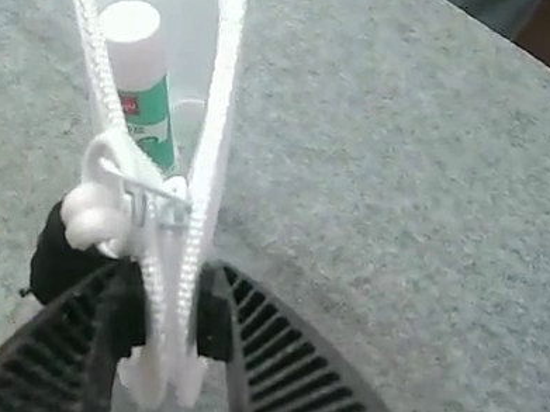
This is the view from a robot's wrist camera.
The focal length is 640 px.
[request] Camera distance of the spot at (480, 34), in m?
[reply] Approximately 0.467 metres
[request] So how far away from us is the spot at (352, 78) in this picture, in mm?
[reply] Approximately 416 millimetres
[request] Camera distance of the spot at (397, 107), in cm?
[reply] Approximately 41.0 centimetres
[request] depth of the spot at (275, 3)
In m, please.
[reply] Approximately 0.443 metres
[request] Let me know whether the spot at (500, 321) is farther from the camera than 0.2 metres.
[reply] Yes
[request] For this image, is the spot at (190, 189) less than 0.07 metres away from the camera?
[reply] No
